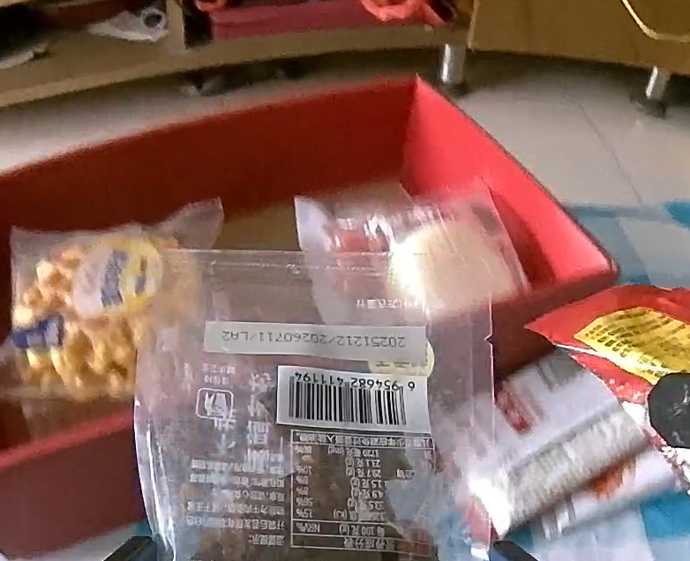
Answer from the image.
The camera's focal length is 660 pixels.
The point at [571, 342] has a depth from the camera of 17.4 centimetres.
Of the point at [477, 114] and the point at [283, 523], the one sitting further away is the point at [477, 114].
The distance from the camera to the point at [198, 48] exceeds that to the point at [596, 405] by 61.1 centimetres.
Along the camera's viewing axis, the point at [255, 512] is 13.4 centimetres out.
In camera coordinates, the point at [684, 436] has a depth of 13.7 centimetres.
